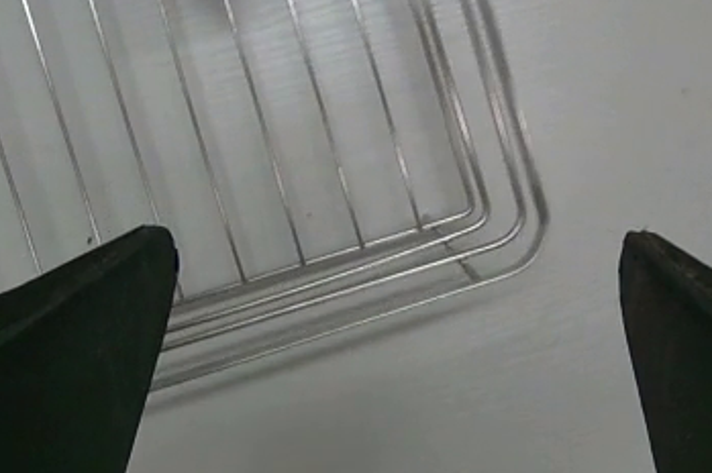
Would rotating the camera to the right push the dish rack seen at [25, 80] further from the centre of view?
yes
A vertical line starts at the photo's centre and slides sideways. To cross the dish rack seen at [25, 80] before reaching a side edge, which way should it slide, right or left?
left
